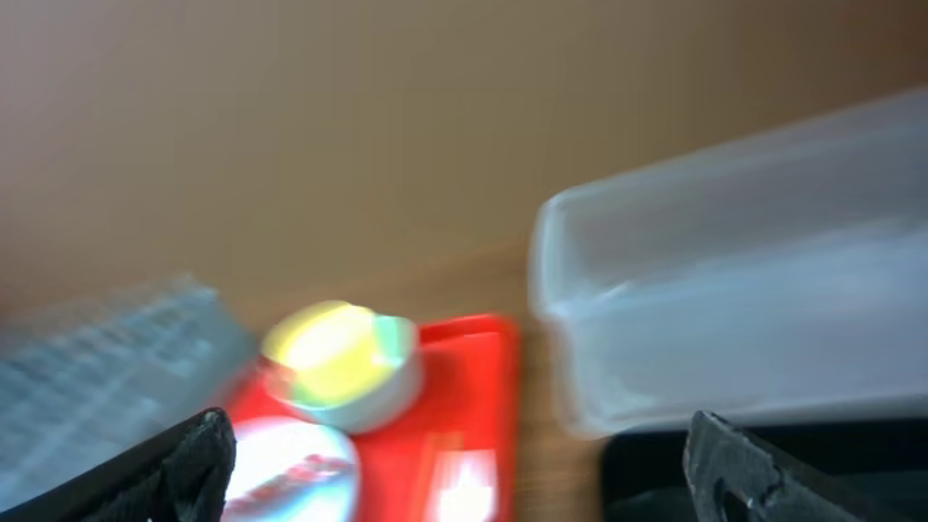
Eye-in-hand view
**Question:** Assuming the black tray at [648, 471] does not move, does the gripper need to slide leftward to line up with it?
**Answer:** No

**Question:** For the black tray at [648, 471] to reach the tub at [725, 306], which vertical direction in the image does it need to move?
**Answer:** Up

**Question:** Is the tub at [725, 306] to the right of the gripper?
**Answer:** Yes

